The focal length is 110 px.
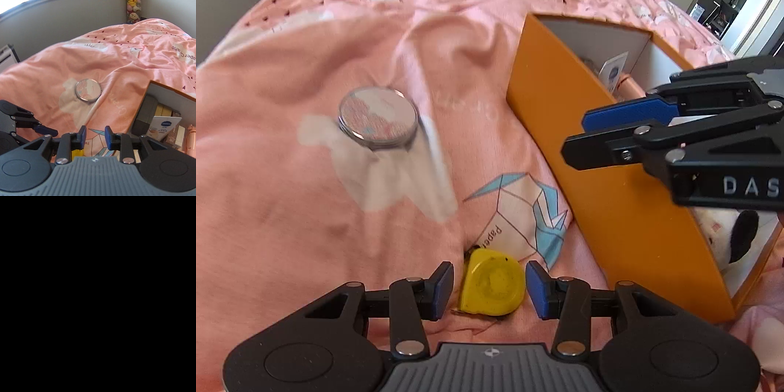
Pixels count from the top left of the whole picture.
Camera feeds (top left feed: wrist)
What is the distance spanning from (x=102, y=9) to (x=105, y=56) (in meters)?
1.61

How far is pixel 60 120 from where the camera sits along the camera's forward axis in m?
0.27

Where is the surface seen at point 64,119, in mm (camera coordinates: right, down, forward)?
(-85, 55, 277)

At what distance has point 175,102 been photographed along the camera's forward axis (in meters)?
0.22

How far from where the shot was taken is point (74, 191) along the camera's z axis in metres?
0.03

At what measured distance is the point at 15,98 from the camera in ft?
0.76

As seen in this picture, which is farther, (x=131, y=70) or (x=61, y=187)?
(x=131, y=70)

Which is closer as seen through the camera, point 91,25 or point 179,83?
point 179,83

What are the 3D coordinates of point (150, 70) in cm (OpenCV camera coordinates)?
(18.1, -9.7, 35.6)

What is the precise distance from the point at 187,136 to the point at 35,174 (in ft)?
1.07

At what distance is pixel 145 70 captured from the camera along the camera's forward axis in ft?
1.11

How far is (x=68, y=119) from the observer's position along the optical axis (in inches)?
11.03

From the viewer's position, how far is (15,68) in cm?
26.6

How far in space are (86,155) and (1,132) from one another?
0.20 metres

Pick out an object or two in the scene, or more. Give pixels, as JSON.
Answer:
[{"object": "pink bottle", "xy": [191, 140]}]

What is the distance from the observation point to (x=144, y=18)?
65.55 inches

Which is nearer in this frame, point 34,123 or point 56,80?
point 34,123

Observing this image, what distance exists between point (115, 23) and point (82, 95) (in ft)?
6.49
